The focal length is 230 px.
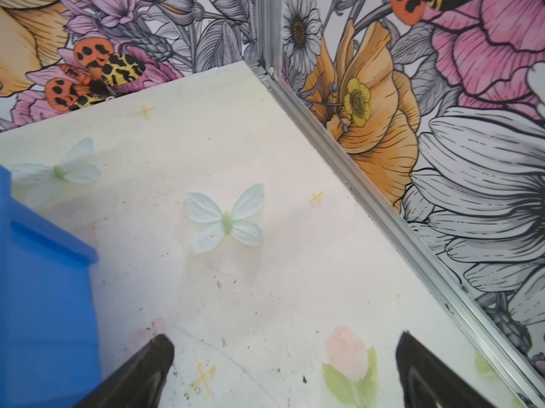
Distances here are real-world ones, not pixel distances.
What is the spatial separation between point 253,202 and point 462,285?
1.000 ft

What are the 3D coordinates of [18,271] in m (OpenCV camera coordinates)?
(-0.182, 0.045, 0.171)

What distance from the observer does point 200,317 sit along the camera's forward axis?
23.7 cm

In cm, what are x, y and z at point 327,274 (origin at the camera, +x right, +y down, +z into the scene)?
(6.4, 7.8, 26.0)

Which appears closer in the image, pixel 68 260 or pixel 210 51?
pixel 68 260

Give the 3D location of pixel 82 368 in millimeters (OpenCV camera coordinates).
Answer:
(-157, 128, 192)

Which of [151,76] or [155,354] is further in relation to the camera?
[151,76]

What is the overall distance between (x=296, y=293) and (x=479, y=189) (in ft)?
0.745

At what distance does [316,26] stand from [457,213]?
0.328 metres

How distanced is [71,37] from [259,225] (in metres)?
0.364

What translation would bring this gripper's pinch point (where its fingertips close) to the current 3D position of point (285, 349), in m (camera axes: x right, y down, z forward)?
(0.010, 0.082, 0.132)

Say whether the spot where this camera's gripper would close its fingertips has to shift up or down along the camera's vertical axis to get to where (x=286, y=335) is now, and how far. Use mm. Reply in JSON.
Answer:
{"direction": "down", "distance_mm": 73}

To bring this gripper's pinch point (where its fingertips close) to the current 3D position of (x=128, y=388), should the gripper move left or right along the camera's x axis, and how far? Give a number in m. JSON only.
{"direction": "left", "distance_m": 0.046}

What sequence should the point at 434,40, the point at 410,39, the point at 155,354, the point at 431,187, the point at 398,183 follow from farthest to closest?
the point at 398,183
the point at 431,187
the point at 410,39
the point at 434,40
the point at 155,354

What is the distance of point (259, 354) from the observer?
0.726ft

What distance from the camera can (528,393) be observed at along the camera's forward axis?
229 mm

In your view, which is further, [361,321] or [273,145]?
[273,145]

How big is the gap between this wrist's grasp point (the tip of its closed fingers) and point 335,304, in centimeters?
17.4

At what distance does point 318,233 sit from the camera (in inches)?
11.24

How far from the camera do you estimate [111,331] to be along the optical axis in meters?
0.230

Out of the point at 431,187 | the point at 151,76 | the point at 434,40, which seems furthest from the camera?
the point at 151,76

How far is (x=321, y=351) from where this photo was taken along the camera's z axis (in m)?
0.223

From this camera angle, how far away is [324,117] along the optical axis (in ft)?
1.426

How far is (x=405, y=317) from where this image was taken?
23.9 cm

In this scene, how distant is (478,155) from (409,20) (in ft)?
0.493

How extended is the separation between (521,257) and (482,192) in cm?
7.3

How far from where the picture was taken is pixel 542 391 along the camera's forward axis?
0.754 feet
